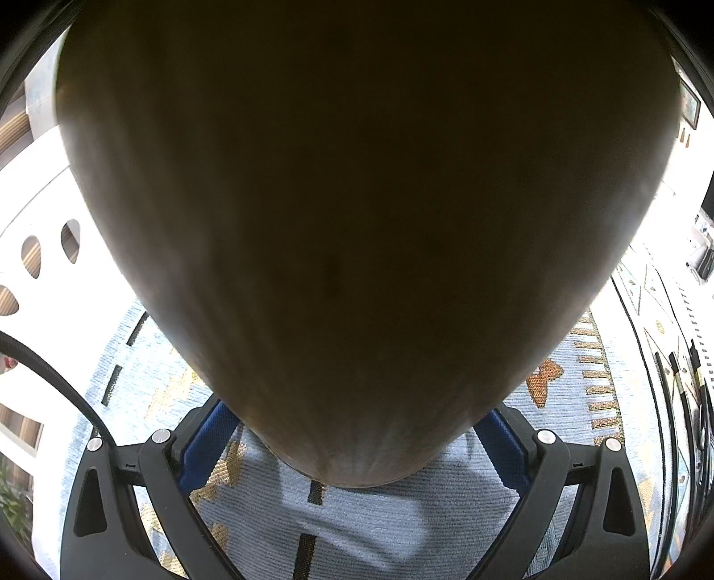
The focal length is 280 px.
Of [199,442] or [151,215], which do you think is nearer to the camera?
[151,215]

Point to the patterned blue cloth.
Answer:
(357,527)

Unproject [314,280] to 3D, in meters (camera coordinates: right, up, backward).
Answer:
(-0.006, 0.003, -0.044)

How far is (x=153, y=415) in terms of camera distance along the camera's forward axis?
0.337 feet

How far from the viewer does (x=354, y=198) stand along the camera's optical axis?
0.118ft

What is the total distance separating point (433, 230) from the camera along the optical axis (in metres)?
0.038

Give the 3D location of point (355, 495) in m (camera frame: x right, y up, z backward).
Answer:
(0.000, -0.081, -0.092)

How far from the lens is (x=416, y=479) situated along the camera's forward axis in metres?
0.095

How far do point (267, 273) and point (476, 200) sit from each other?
3.4 centimetres

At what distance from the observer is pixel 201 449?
70 mm

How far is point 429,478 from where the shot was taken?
0.310 ft

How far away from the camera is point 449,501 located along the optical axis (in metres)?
0.086

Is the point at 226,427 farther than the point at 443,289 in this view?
Yes

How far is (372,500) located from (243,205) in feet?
0.369

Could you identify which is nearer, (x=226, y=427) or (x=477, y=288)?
(x=477, y=288)

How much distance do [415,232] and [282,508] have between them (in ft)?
0.372

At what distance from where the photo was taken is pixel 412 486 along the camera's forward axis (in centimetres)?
9.3
